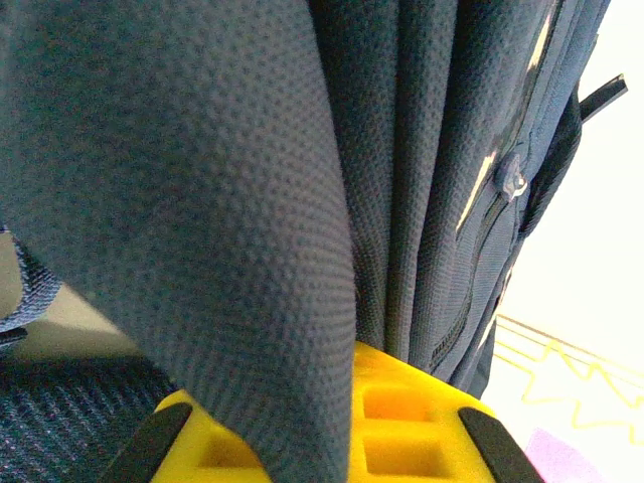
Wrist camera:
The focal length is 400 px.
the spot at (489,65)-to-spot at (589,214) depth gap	43 cm
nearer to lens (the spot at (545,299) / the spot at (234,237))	the spot at (234,237)
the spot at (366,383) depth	7 cm
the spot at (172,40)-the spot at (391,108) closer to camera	the spot at (172,40)
